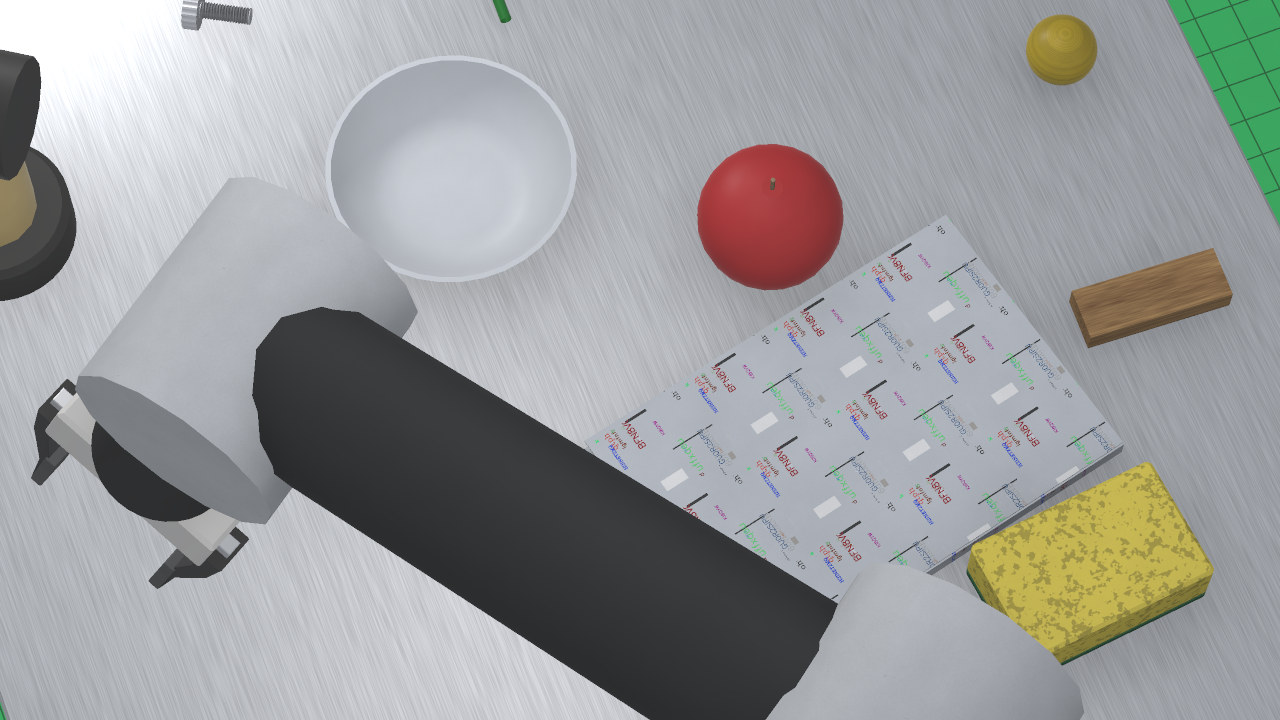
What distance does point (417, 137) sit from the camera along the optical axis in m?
2.244

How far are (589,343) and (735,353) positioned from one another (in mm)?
81

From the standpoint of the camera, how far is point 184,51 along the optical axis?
2270 millimetres

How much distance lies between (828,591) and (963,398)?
134 mm

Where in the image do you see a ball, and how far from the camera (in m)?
[1061, 49], 2.230 m

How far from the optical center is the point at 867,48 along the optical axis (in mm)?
2272

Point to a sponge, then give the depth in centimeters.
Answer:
(1093,565), 211.1 centimeters

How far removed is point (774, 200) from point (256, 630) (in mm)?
359

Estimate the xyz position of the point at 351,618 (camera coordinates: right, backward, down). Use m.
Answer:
(-0.153, -2.138, 0.137)

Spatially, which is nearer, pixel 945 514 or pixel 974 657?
pixel 974 657

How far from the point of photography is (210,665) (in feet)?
6.982

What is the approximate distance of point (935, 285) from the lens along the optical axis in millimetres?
2202

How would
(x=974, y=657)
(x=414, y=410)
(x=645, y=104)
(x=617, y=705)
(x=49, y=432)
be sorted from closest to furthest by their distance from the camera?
(x=974, y=657), (x=414, y=410), (x=49, y=432), (x=617, y=705), (x=645, y=104)

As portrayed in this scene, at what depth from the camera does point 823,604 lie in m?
1.622

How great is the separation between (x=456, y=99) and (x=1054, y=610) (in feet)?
1.459

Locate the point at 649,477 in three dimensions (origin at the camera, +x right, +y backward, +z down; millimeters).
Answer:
(5, -2157, 63)

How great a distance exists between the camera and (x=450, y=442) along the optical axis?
1.697m

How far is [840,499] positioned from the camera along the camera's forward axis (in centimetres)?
215.3

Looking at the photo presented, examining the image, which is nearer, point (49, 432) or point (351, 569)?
point (49, 432)
